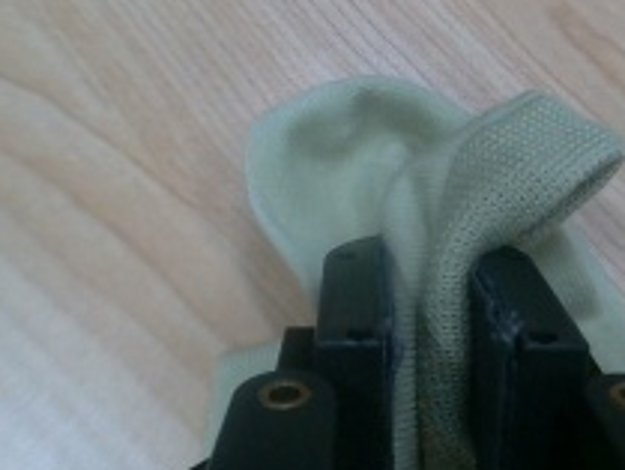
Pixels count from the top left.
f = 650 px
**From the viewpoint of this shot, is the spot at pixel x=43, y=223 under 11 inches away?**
Yep.

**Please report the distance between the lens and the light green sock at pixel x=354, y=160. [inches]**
Estimated at 4.1 inches.

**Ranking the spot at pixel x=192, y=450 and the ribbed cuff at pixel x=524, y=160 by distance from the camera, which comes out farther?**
That would be the spot at pixel x=192, y=450.

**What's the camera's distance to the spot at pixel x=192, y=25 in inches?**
5.8 inches.

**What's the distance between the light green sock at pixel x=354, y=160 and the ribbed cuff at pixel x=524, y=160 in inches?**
Estimated: 1.1 inches.

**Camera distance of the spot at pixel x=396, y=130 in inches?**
Depth: 4.2 inches.

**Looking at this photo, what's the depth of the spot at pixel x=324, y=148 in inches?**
I'd say 4.1 inches.

